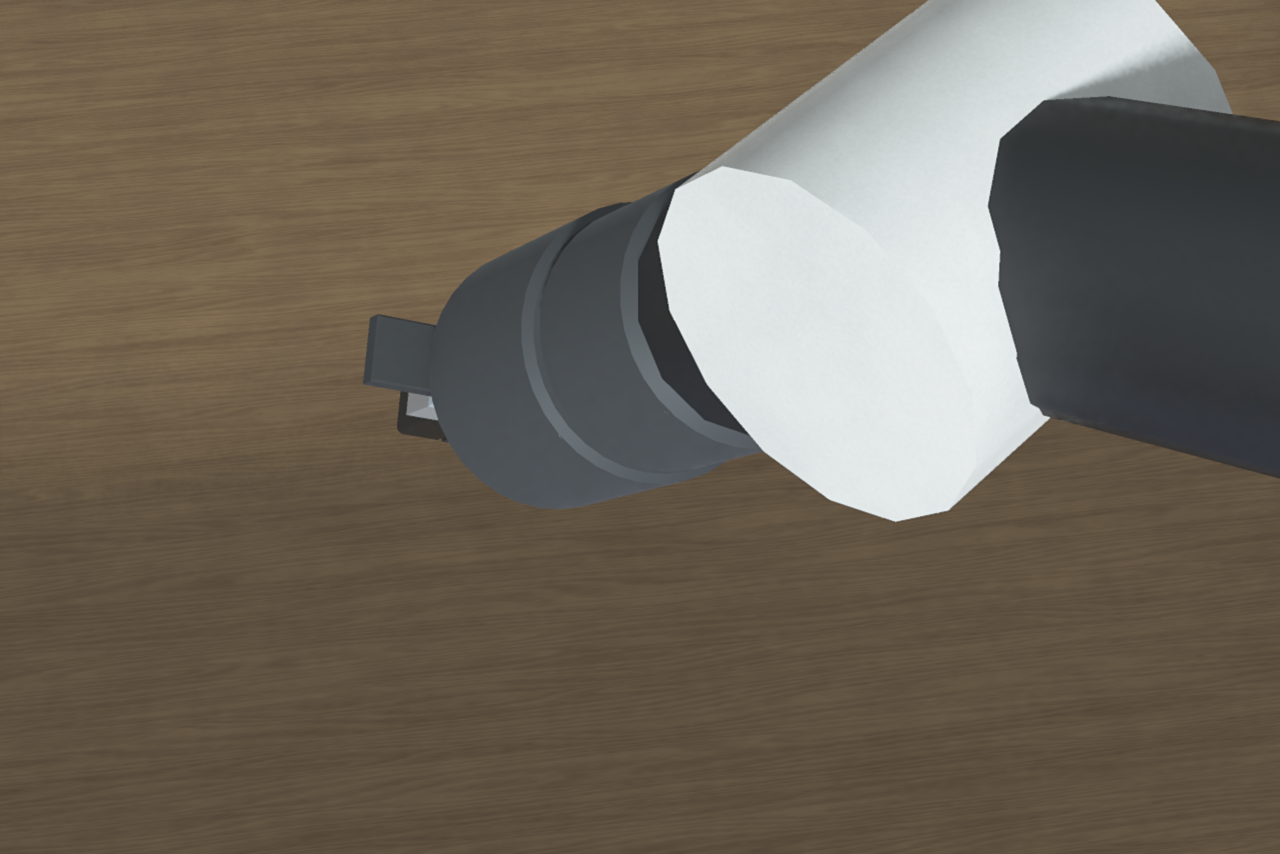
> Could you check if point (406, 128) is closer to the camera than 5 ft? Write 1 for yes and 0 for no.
0
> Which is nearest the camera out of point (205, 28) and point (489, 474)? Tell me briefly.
The nearer to the camera, of point (205, 28) and point (489, 474), is point (489, 474).
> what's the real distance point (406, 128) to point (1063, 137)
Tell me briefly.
From point (406, 128) to point (1063, 137) it is 6.1 ft.
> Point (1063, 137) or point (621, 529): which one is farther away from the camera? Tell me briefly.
Out of point (1063, 137) and point (621, 529), the one further from the camera is point (621, 529).
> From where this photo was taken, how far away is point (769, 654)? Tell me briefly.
The distance between the lens and point (769, 654) is 6.1 ft.
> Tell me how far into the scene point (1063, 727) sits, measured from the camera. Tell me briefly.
The distance between the lens and point (1063, 727) is 6.0 ft.
